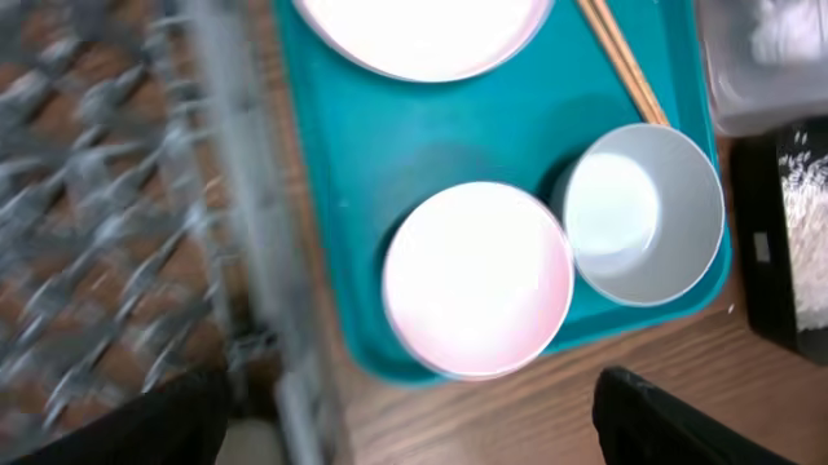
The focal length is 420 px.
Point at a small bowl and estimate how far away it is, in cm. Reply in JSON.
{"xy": [479, 278], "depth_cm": 30.0}
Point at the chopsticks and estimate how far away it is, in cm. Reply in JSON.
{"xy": [621, 58], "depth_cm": 31.9}
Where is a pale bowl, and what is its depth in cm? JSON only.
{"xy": [643, 213], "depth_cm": 32.6}
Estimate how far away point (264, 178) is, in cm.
22.5
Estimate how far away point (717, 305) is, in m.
0.35
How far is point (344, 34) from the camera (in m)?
0.27
